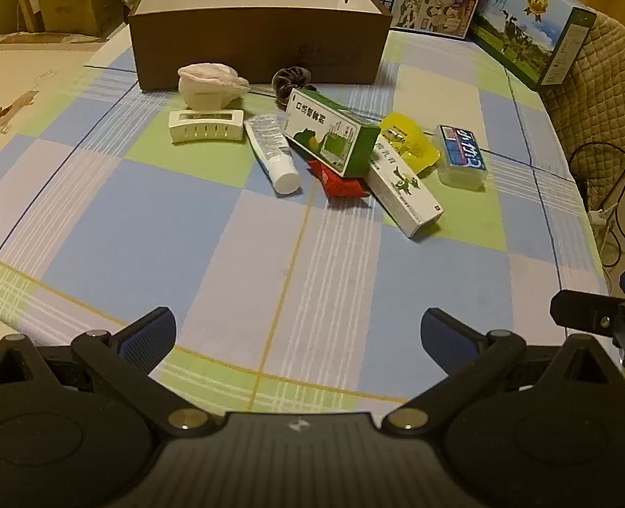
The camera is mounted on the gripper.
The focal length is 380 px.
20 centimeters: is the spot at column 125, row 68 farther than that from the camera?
Yes.

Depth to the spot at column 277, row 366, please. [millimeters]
284 millimeters.

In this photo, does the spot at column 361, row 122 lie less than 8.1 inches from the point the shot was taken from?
No.

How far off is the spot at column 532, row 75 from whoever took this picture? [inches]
22.9 inches.

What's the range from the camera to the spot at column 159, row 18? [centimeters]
35.8 centimeters.

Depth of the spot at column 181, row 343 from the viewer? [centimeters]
28.1 centimeters.

